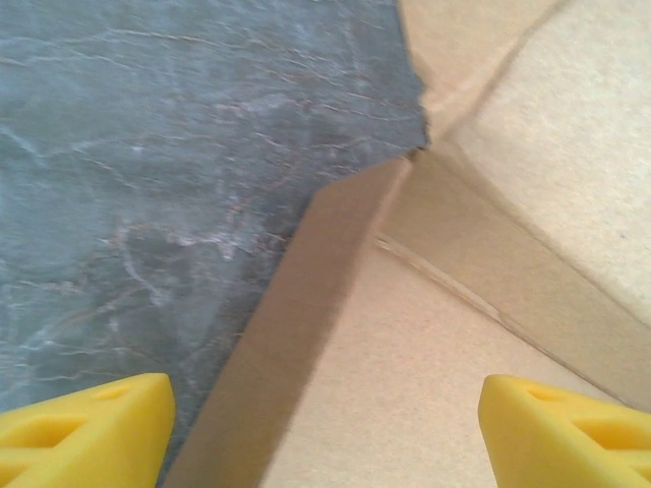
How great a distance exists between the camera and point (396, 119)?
0.533ft

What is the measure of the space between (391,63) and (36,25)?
122mm

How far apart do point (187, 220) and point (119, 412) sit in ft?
0.221

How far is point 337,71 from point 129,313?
11.3cm

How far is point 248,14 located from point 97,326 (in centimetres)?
11.5

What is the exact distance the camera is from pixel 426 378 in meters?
0.161

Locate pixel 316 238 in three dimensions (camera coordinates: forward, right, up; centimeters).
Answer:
(12.0, -0.1, 0.2)

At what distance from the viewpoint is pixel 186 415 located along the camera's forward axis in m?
0.124

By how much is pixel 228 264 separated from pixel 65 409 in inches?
2.59

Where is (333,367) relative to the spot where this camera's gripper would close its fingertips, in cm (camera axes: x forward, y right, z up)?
(5.1, 0.3, -1.0)

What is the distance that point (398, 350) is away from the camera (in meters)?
0.156

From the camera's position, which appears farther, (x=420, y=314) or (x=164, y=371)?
(x=420, y=314)

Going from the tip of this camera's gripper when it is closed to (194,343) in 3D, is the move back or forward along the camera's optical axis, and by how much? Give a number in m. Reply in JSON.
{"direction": "forward", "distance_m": 0.032}

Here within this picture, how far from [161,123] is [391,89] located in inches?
3.57

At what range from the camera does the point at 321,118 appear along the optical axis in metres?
0.149

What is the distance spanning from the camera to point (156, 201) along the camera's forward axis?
12.4cm

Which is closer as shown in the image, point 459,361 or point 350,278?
point 350,278

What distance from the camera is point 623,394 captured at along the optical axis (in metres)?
0.210

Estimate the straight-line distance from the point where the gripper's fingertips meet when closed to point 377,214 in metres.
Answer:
0.044

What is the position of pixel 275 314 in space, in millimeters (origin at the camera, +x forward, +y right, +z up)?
(118, -13, -20)

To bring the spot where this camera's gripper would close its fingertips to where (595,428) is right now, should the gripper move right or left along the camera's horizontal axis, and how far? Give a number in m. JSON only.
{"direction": "right", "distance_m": 0.048}

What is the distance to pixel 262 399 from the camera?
0.315ft

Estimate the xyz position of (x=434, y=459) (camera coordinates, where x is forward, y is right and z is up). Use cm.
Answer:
(16.0, 4.6, -8.6)

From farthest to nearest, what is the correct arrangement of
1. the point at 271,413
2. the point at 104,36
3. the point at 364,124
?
the point at 364,124, the point at 104,36, the point at 271,413

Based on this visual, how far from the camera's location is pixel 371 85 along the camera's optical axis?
159mm

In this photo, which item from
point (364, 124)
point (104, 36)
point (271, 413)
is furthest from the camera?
point (364, 124)

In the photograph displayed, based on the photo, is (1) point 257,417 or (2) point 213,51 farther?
(2) point 213,51
